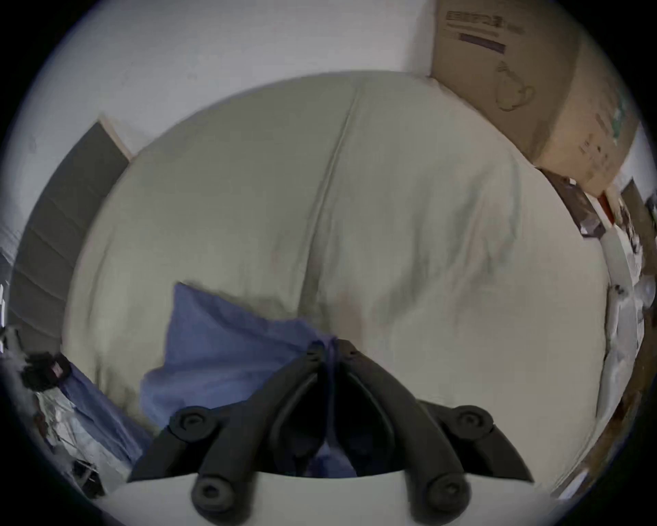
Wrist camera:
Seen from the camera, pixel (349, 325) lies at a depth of 14.2 cm.
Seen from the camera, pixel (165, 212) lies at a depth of 24.0 cm.
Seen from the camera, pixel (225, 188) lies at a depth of 22.9 cm.
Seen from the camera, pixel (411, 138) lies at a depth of 23.0 cm.
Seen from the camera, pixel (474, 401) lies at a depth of 10.0 cm.
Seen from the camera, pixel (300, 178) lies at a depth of 21.3 cm.
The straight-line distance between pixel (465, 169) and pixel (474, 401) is 26.1 cm.
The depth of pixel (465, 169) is 19.6 cm.
